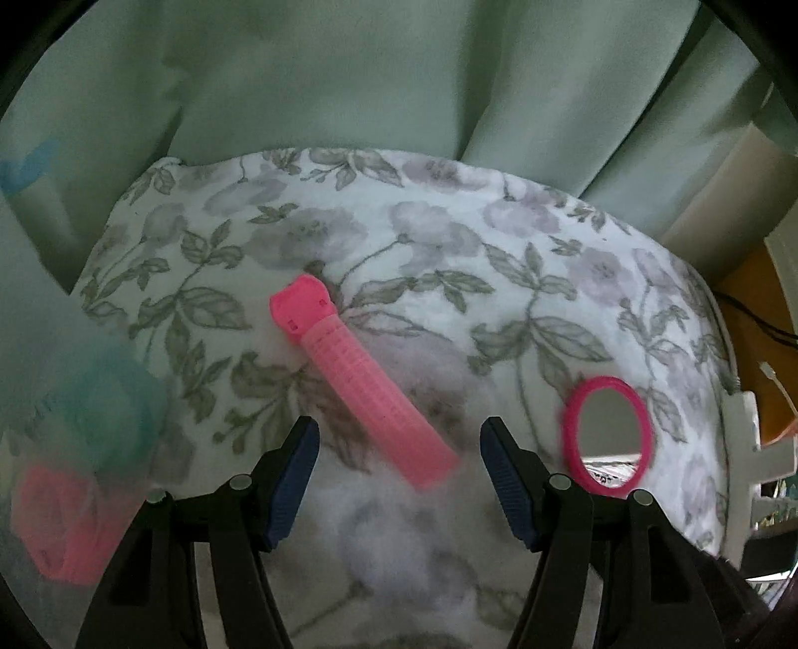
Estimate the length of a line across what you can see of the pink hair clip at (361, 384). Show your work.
Real size ≈ 2.1 cm
Opposite edges: (341, 400), (382, 369)
Size in the image = √((382 - 341)² + (400 - 369)²) = 51 px
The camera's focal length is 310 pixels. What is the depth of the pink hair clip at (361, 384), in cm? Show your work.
Distance from the camera = focal length × real size / size in the image = 310 × 2.1 / 51 = 12.8 cm
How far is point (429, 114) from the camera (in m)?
0.18
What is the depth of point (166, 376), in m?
0.13
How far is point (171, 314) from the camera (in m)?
0.15
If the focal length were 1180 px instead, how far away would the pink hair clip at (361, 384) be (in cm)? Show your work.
Distance from the camera = focal length × real size / size in the image = 1180 × 2.1 / 51 = 48.6 cm
